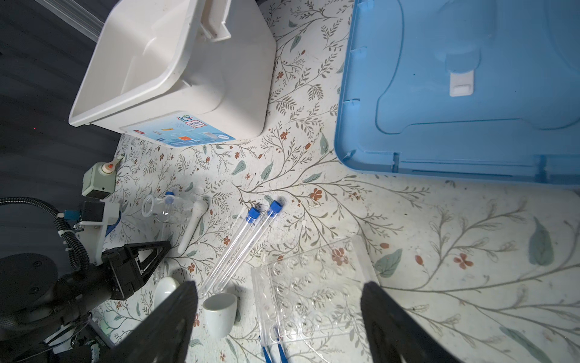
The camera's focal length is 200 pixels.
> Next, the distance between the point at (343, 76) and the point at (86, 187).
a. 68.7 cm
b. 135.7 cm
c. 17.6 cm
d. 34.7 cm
a. 68.7 cm
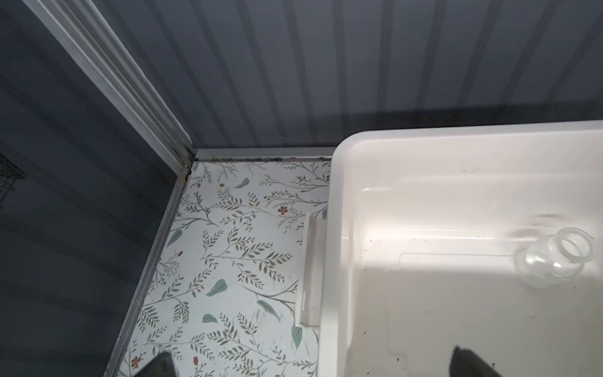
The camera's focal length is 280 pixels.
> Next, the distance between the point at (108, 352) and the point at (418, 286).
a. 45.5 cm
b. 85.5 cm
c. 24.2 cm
a. 45.5 cm
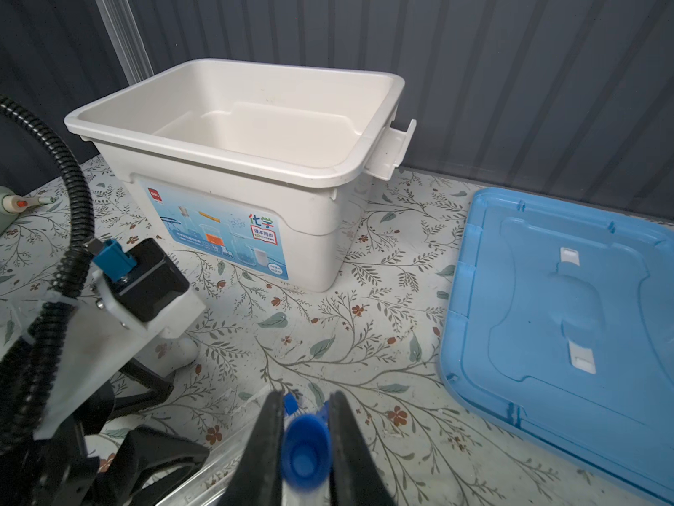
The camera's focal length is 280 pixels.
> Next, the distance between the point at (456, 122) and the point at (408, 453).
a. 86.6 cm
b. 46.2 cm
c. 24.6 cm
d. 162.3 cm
b. 46.2 cm
